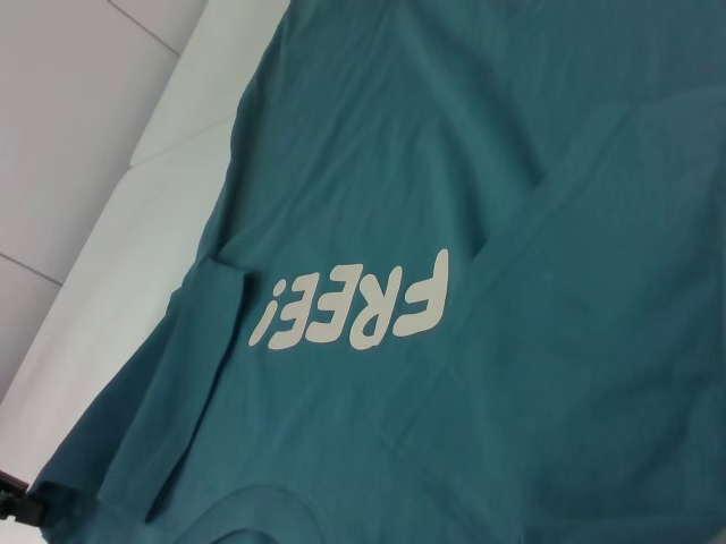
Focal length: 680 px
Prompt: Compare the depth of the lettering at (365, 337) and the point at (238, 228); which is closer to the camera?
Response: lettering at (365, 337)

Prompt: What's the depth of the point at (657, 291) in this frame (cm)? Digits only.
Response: 26.2

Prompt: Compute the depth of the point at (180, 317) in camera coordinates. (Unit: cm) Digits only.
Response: 53.9

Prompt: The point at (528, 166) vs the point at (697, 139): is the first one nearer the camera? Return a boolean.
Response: false

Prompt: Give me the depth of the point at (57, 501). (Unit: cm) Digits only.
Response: 55.1

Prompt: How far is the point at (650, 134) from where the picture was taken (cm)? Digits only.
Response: 29.9

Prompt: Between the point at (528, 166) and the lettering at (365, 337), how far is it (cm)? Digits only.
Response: 12.5

